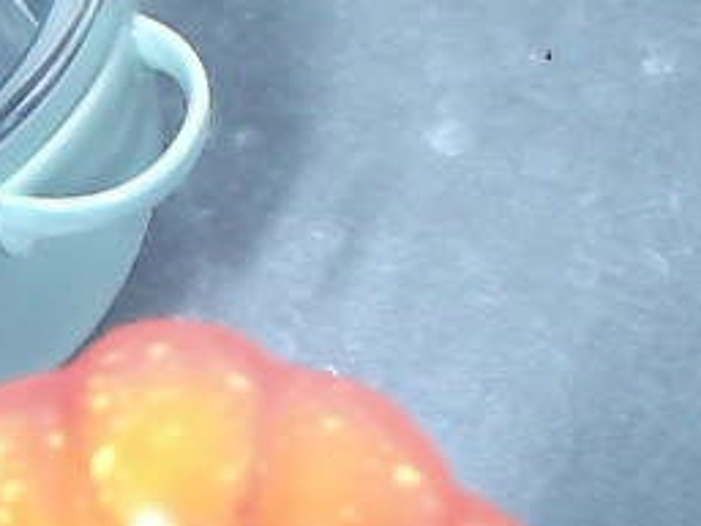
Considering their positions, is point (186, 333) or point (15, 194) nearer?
point (186, 333)

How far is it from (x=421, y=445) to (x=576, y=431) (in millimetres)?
316

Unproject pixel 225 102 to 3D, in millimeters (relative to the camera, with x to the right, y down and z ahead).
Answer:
(-49, -63, 488)

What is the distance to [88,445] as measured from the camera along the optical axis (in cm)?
10.0

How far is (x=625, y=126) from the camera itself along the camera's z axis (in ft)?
1.616

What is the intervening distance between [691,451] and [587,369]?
0.042 meters

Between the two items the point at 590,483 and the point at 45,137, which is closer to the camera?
the point at 45,137

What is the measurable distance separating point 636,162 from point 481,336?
0.098m

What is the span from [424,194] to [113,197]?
0.184 m

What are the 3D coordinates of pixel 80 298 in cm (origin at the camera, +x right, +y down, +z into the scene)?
(-8.1, 1.0, 36.7)

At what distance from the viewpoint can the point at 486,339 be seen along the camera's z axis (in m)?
0.436

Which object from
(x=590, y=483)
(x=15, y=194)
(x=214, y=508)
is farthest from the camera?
(x=590, y=483)

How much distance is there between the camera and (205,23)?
0.510 meters

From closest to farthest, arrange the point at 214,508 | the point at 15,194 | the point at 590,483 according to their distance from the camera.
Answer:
the point at 214,508, the point at 15,194, the point at 590,483

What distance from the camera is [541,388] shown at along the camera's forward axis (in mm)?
426

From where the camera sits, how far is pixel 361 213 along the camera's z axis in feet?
1.517

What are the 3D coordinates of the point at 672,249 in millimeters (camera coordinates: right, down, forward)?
(113, -4, 462)

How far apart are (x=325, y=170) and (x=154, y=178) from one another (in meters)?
0.168

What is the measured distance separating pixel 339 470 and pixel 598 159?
0.394 metres

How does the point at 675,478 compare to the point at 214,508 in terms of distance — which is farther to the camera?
the point at 675,478

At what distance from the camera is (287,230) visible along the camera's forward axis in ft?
1.497

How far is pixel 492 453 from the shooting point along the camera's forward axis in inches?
16.19

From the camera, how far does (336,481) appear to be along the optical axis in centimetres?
10.2
